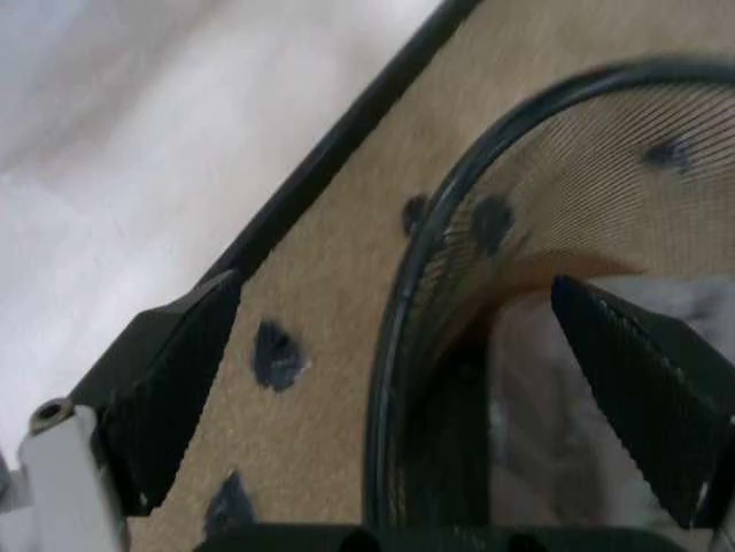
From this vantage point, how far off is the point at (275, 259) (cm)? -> Around 43.2 cm.
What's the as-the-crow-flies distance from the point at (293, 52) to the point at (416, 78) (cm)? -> Around 24.1 cm.
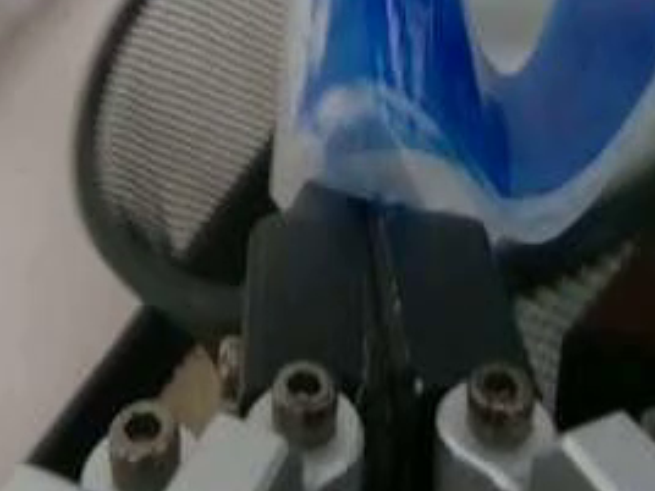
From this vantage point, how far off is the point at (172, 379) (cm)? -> Around 56.0 cm.
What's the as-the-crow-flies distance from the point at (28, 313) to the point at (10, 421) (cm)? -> Around 5.2 cm.
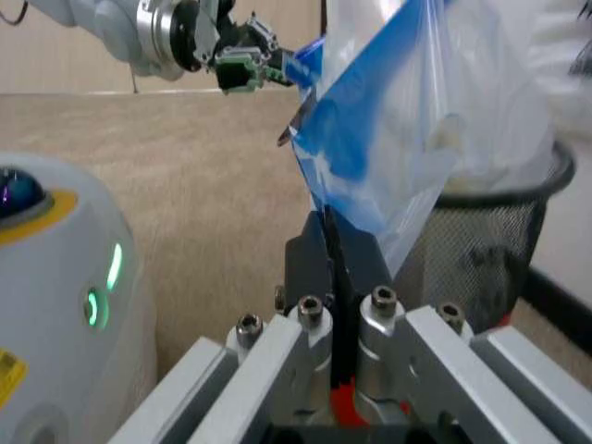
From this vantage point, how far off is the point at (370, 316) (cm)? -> Around 8.3 cm.
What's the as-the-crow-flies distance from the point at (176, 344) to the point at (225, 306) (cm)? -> Around 9.4 cm.
